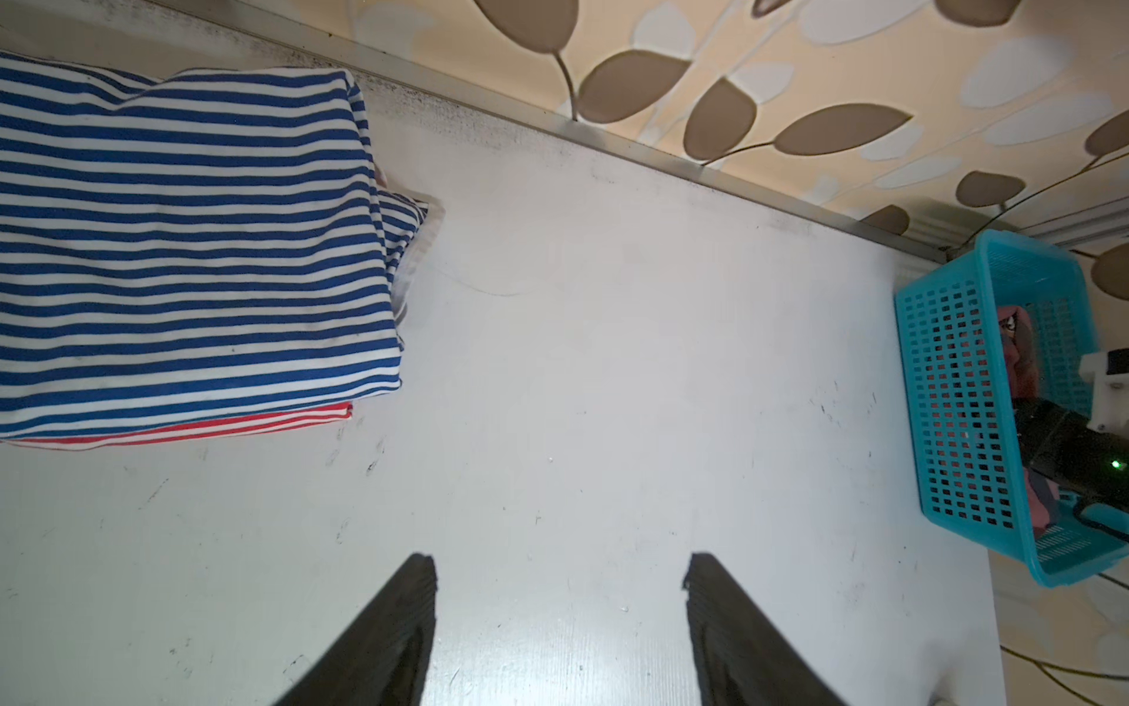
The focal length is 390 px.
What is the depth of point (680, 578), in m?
0.351
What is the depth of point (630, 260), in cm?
37.7
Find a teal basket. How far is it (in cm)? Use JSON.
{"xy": [1017, 270], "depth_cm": 48.7}
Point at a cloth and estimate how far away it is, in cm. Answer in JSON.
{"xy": [206, 231], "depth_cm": 20.0}
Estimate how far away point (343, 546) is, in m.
0.260
